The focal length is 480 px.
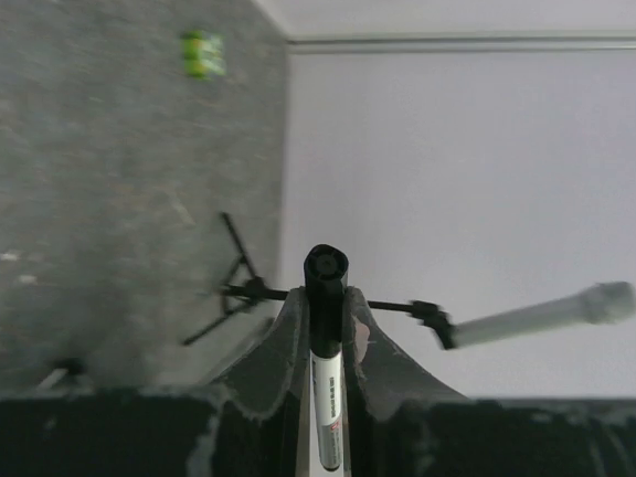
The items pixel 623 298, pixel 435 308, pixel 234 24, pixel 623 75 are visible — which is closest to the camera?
pixel 623 298

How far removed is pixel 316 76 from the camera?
929 mm

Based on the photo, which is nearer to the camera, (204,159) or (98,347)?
(98,347)

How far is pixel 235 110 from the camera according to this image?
0.697 meters

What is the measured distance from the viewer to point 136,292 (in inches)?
19.74

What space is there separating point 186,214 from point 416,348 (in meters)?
0.527

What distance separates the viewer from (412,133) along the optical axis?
88.7cm

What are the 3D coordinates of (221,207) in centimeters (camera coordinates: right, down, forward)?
(-13.5, -4.4, 67.3)

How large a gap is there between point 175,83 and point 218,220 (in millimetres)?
197

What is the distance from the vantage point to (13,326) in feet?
1.184

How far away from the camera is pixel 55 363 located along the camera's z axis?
1.323 feet

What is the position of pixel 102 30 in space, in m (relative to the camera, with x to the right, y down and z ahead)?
(-0.190, -0.184, 0.423)

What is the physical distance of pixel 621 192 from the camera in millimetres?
790

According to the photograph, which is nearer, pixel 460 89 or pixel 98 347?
pixel 98 347

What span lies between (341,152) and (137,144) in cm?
49.8

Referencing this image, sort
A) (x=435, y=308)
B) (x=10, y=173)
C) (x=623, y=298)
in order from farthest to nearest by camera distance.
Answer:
(x=435, y=308), (x=623, y=298), (x=10, y=173)

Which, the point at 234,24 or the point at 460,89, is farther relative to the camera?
the point at 460,89

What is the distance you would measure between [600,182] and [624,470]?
2.973 ft

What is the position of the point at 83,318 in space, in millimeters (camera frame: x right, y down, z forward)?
(-209, 71, 431)

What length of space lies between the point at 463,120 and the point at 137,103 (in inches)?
23.30

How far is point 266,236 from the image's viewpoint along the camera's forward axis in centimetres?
85.7

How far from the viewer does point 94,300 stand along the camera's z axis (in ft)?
1.449

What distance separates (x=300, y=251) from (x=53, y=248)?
0.587 metres
